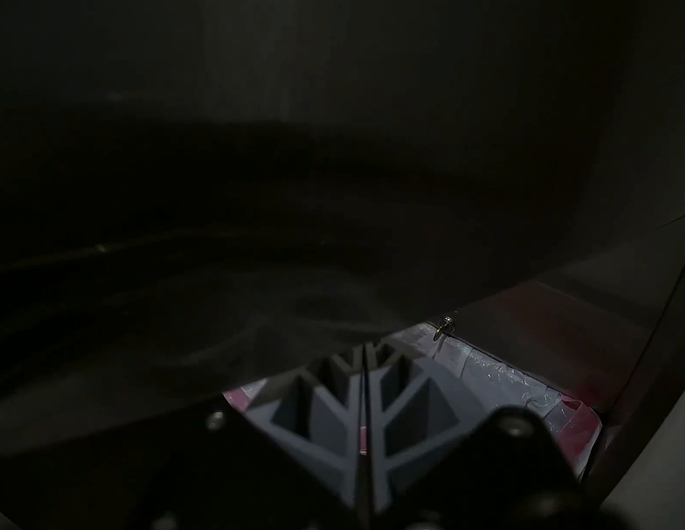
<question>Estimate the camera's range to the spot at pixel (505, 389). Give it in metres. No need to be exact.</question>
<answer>~0.46 m</answer>
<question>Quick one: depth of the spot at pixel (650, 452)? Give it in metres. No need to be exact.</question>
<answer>~0.31 m</answer>
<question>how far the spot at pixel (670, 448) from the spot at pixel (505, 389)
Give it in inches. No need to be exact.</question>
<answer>~7 in</answer>
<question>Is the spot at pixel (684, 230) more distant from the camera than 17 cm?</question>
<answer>yes</answer>
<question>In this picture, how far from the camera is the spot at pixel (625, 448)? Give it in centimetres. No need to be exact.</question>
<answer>~33 cm</answer>
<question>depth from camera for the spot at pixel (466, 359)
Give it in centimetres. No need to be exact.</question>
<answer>~49 cm</answer>
